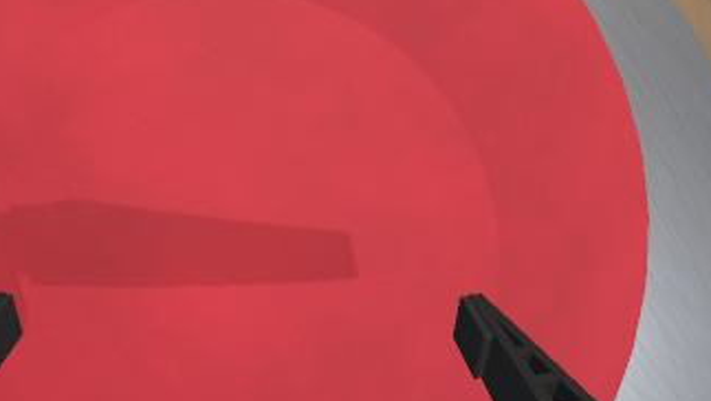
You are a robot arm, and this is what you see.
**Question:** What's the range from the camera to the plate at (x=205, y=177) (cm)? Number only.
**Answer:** 11.7

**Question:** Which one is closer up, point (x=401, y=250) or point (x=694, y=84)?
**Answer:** point (x=401, y=250)

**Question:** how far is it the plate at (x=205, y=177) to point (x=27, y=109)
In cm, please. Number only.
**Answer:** 4.7

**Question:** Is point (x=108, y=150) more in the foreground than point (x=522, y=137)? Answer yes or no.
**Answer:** yes

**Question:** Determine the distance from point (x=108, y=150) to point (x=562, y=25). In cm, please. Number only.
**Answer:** 13.3

